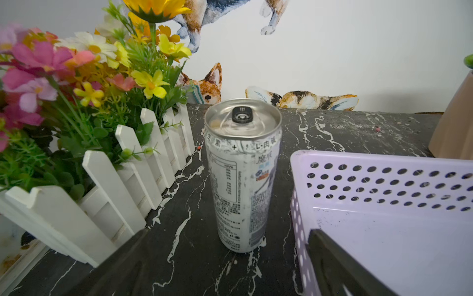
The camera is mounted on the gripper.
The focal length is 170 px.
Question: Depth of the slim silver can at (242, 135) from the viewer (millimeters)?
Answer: 102

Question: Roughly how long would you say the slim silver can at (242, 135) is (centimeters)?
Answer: 14.6

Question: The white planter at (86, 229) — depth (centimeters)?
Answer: 13.7

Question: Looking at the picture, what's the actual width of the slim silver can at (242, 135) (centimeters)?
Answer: 4.8

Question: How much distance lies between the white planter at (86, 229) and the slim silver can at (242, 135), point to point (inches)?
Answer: 5.9

